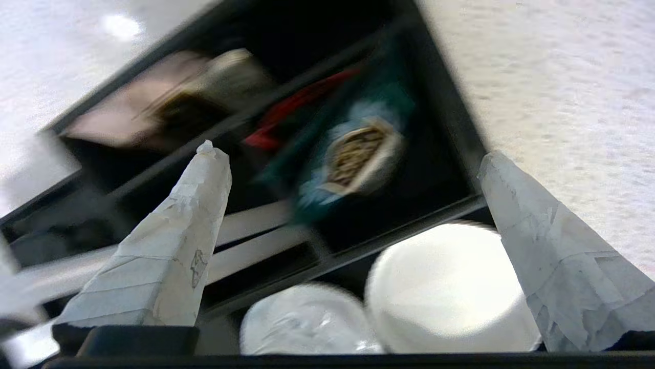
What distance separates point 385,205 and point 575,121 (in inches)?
4.56

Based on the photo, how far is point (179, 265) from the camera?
0.078m

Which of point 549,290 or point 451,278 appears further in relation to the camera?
point 451,278

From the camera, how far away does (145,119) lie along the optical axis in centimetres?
17.3

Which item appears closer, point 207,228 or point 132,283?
point 132,283

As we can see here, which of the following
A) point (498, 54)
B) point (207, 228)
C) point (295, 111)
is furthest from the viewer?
point (498, 54)

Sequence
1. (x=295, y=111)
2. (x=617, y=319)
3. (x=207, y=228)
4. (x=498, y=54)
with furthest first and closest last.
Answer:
1. (x=498, y=54)
2. (x=295, y=111)
3. (x=207, y=228)
4. (x=617, y=319)

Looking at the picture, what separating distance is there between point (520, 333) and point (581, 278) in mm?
156

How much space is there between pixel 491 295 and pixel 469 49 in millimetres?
145

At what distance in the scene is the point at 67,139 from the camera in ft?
0.533

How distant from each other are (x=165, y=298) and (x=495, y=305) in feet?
0.630

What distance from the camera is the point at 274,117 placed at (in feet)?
0.474

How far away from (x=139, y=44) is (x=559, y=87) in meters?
0.265

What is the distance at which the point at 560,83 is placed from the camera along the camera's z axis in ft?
0.591

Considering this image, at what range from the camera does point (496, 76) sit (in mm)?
186

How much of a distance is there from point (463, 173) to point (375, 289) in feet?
0.284

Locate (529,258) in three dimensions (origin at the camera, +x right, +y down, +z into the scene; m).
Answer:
(0.054, 0.020, 0.087)

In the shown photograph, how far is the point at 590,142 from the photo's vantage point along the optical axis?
0.182 m

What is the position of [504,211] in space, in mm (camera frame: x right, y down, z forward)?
(54, 8, 100)

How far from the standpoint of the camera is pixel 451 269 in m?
0.198

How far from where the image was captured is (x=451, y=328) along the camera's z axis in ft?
0.660

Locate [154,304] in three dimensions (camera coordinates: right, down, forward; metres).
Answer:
(-0.035, 0.024, 0.066)

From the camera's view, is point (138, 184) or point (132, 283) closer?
point (132, 283)
